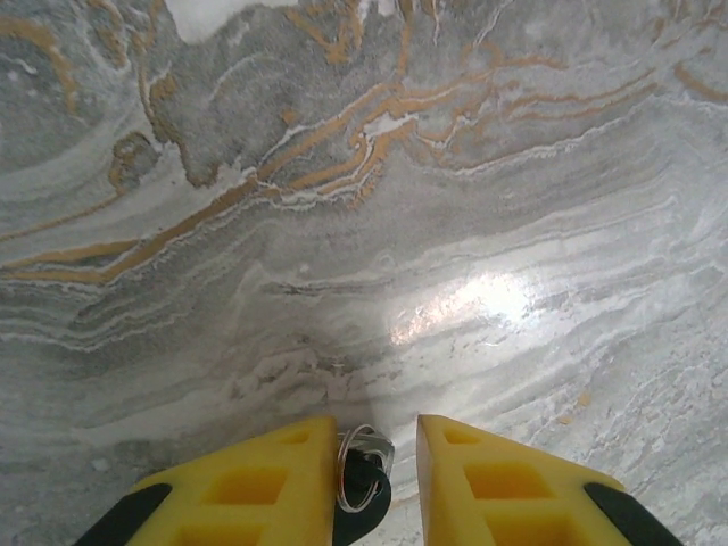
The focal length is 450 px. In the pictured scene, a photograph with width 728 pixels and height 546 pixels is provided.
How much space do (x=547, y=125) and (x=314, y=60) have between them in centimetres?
5.4

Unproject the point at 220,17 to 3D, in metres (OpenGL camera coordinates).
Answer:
(-0.025, 0.043, -0.074)

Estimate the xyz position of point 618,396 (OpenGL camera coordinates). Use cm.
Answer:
(7.1, -3.5, -12.6)

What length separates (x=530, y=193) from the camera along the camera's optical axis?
0.334ft

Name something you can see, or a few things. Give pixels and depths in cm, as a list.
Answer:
- marble table [455,172]: 9.4 cm
- keys [362,495]: 9.0 cm

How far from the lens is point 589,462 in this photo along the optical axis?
0.128 m

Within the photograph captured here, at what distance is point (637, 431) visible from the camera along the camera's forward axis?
132mm

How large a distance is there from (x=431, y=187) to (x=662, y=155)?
0.065 metres

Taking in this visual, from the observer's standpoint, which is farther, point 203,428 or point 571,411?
point 571,411

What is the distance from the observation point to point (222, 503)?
6.6 centimetres

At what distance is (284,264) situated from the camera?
0.087 m

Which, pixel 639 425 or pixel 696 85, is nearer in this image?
pixel 696 85

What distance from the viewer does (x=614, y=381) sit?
0.124 metres

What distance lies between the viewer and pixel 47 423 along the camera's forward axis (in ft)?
0.259

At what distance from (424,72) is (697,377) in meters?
0.124

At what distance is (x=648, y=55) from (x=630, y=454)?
11.0 centimetres

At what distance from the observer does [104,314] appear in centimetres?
7.8

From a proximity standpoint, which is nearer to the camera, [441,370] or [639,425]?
[441,370]
